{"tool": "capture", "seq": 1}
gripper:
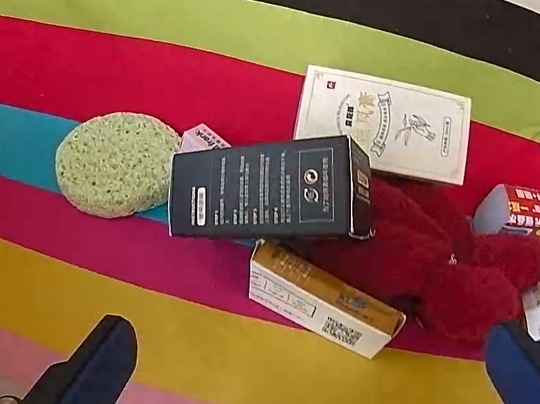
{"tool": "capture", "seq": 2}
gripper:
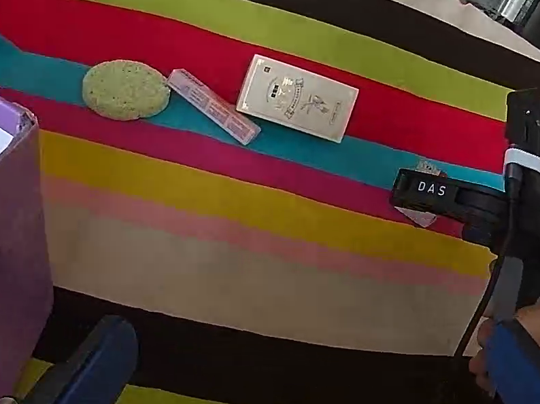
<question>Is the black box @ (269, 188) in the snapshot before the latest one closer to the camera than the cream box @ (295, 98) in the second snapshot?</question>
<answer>Yes.</answer>
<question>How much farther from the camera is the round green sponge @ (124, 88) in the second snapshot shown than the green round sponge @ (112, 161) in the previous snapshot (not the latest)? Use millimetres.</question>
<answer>101 mm.</answer>
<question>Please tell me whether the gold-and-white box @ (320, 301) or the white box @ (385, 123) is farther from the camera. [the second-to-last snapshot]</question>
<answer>The white box.</answer>
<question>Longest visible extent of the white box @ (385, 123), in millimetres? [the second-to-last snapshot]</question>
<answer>95 mm.</answer>
